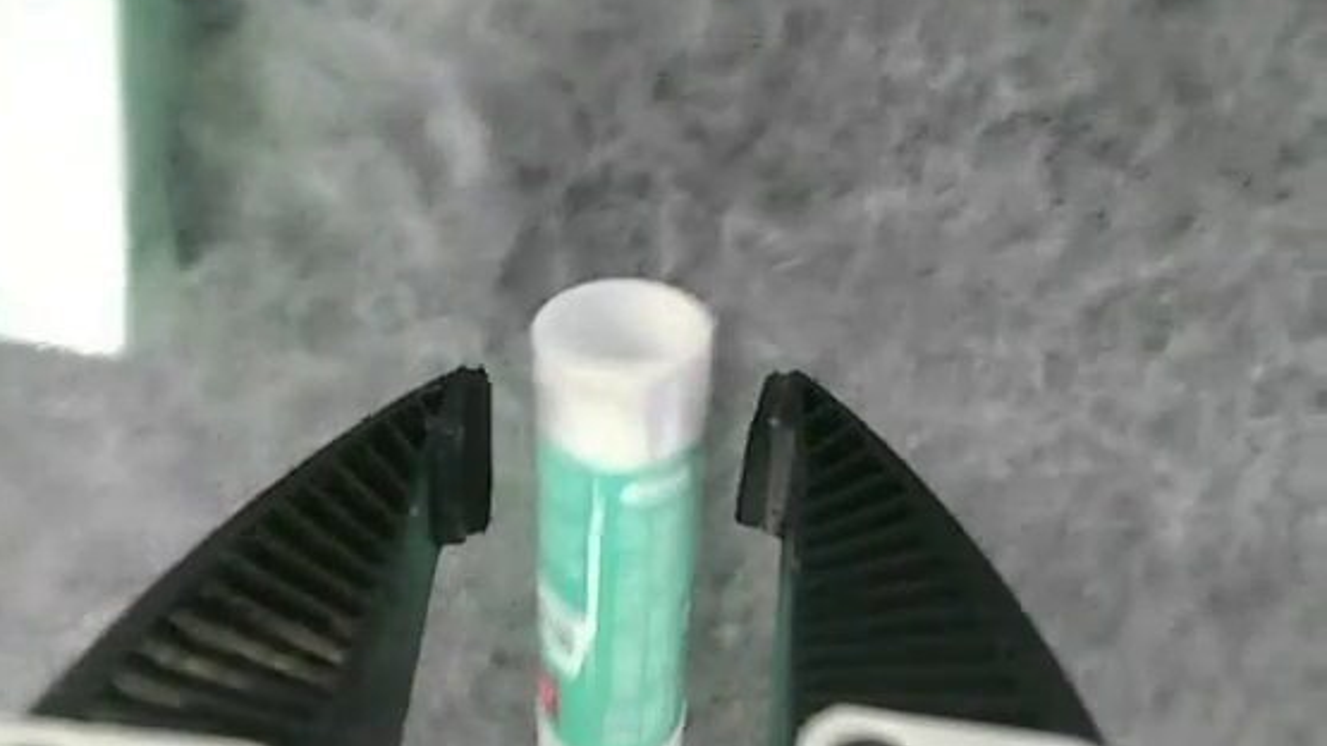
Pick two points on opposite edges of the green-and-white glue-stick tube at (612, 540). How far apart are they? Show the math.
Real size ≈ 1.9 cm
Edge pixels: (539, 540), (694, 540)
Apparent size = 694 − 539 = 155 px
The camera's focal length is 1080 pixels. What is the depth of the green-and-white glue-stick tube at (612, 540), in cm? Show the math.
Distance from the camera = focal length × real size / apparent size = 1080 × 1.9 / 155 = 13.2 cm
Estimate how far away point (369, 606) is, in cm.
9.4
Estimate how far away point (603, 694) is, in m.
0.14
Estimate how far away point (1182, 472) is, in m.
0.14
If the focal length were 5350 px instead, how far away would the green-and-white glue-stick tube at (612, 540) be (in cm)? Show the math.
Distance from the camera = focal length × real size / apparent size = 5350 × 1.9 / 155 = 65.6 cm
